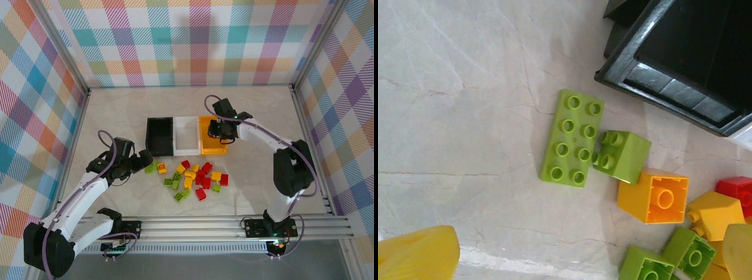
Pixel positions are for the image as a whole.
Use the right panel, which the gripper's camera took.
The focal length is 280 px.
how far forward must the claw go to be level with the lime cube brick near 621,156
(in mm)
approximately 85mm
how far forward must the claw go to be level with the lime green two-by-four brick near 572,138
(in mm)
approximately 98mm
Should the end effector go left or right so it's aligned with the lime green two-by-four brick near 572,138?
left
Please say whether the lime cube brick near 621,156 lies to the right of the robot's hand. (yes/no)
yes
